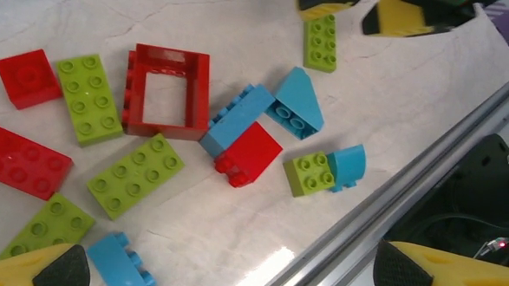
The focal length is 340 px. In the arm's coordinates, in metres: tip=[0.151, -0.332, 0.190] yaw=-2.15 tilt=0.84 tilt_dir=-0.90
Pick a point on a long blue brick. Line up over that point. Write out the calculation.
Long blue brick: pixel (129, 283)
Spot straight below the gripper: (151, 255)
Gap right in the image ≈ -0.017 m
Gap up in the image ≈ -0.016 m
Image right, in the arm's axes = (cos(yaw), sin(yaw)) = (cos(-2.15), sin(-2.15)) = (-0.547, -0.837)
Image up, in the arm's axes = (-sin(yaw), cos(yaw)) = (0.837, -0.547)
Move = gap right × image right + gap up × image up = -0.017 × (-0.547, -0.837) + (-0.016) × (0.837, -0.547) = (-0.004, 0.023) m
New position = tip + move = (0.151, -0.332) + (-0.004, 0.023) = (0.147, -0.309) m
Distance to move = √((-0.004)² + 0.023²) = 0.023 m
Lined up to begin with (within 0.02 m)? 0.023 ≥ 0.02, so no
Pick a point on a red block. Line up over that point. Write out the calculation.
Red block: pixel (248, 152)
Spot straight below the gripper: (151, 255)
Gap right in the image ≈ 0.062 m
Gap up in the image ≈ 0.073 m
Image right, in the arm's axes = (cos(yaw), sin(yaw)) = (cos(-2.15), sin(-2.15)) = (-0.547, -0.837)
Image up, in the arm's axes = (-sin(yaw), cos(yaw)) = (0.837, -0.547)
Move = gap right × image right + gap up × image up = 0.062 × (-0.547, -0.837) + 0.073 × (0.837, -0.547) = (0.027, -0.092) m
New position = tip + move = (0.151, -0.332) + (0.027, -0.092) = (0.178, -0.424) m
Distance to move = √(0.027² + (-0.092)²) = 0.096 m
Lined up to begin with (within 0.02 m)? 0.096 ≥ 0.02, so no
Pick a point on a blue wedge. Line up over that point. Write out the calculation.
Blue wedge: pixel (296, 100)
Spot straight below the gripper: (151, 255)
Gap right in the image ≈ 0.106 m
Gap up in the image ≈ 0.121 m
Image right, in the arm's axes = (cos(yaw), sin(yaw)) = (cos(-2.15), sin(-2.15)) = (-0.547, -0.837)
Image up, in the arm's axes = (-sin(yaw), cos(yaw)) = (0.837, -0.547)
Move = gap right × image right + gap up × image up = 0.106 × (-0.547, -0.837) + 0.121 × (0.837, -0.547) = (0.043, -0.155) m
New position = tip + move = (0.151, -0.332) + (0.043, -0.155) = (0.194, -0.487) m
Distance to move = √(0.043² + (-0.155)²) = 0.161 m
Lined up to begin with (within 0.02 m)? 0.161 ≥ 0.02, so no
